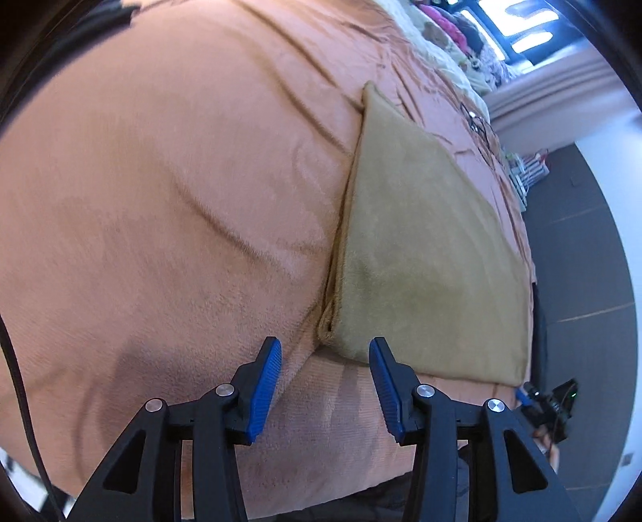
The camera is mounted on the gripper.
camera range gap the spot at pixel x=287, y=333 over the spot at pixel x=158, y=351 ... 4 cm
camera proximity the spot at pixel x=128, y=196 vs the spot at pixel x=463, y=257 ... The spot at pixel x=128, y=196
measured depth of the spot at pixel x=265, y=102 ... 16 cm
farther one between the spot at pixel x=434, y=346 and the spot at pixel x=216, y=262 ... The spot at pixel x=434, y=346
